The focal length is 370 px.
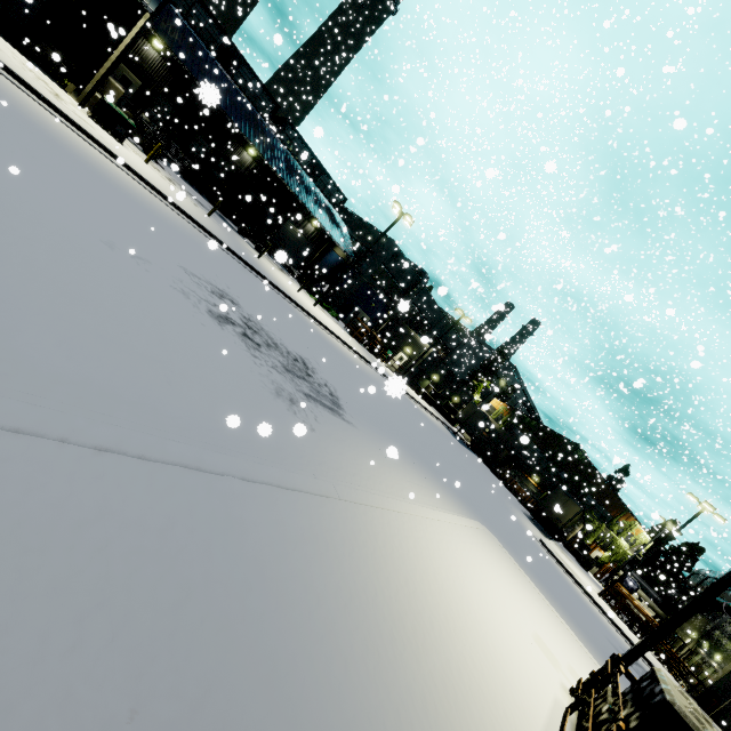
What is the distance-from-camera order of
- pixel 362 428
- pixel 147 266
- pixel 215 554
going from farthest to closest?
pixel 362 428 → pixel 147 266 → pixel 215 554

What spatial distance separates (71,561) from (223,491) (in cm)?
169

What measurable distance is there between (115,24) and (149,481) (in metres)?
30.1

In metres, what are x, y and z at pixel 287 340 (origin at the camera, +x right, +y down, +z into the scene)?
(-2.89, -0.91, 13.49)

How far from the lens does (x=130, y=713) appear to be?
80.5 inches

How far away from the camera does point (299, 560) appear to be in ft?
13.6

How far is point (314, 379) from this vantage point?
12.2m

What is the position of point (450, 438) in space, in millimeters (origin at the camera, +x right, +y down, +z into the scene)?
(8425, 7181, 36188)

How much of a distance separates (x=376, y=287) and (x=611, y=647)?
34525 millimetres

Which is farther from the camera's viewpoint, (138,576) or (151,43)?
(151,43)

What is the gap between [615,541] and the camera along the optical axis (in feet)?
137

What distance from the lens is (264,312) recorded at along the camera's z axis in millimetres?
14242

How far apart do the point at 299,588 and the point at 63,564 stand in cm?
219

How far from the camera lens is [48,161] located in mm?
8602

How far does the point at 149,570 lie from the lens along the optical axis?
2736mm

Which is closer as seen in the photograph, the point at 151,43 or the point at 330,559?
the point at 330,559

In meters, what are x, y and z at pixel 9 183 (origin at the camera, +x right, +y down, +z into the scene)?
(-6.14, -3.15, 6.31)

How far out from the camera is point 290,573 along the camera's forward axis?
152 inches

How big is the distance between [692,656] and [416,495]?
38.1 m

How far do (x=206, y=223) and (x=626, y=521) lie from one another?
51626 mm

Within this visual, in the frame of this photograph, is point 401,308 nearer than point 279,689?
No

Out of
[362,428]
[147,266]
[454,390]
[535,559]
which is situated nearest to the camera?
[147,266]

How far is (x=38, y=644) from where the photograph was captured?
196 cm
